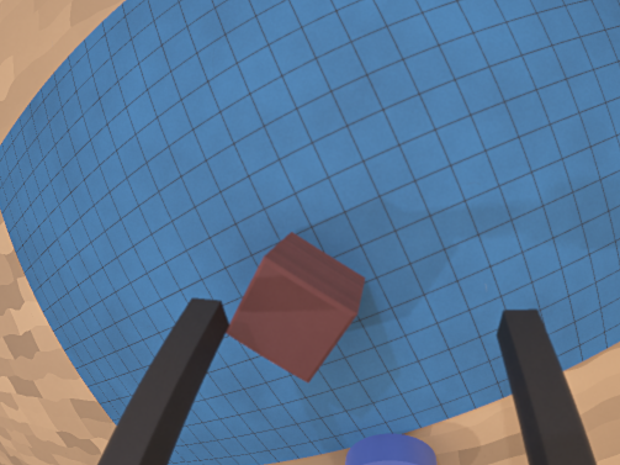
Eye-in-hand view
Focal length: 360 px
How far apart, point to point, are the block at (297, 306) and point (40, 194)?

Roughly 180 mm in a straight line.

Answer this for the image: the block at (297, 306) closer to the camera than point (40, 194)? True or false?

true

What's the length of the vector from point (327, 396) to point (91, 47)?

About 212 mm apart.

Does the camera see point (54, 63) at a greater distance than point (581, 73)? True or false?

true

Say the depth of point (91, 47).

About 148 mm.

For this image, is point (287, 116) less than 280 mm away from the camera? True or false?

true

